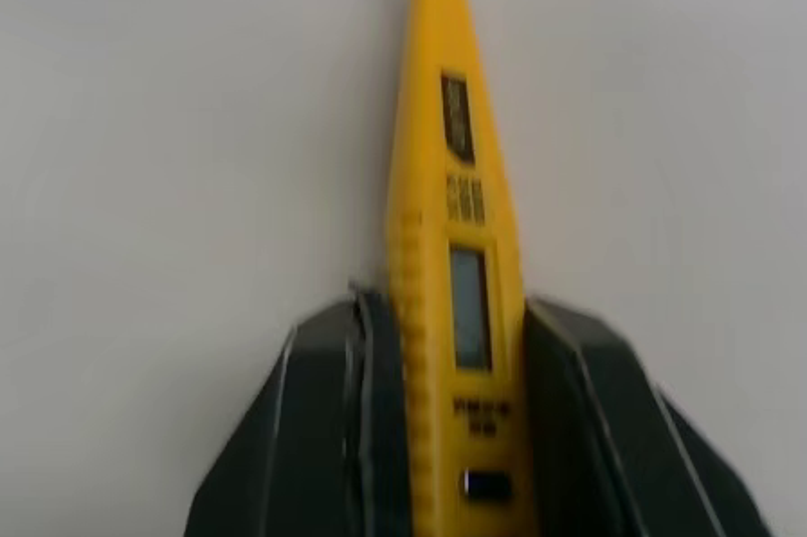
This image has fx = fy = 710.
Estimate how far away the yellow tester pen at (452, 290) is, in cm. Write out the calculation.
Real size ≈ 1.7 cm
Endpoints: (391, 295), (521, 286)
Size in the image = √((521 − 391)² + (295 − 286)²) = 130 px
Depth = focal length × real size ÷ size in the image = 710 × 1.7 ÷ 130 = 9.3 cm
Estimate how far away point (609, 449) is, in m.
0.062
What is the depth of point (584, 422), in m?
0.067
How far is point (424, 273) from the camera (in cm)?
8.9
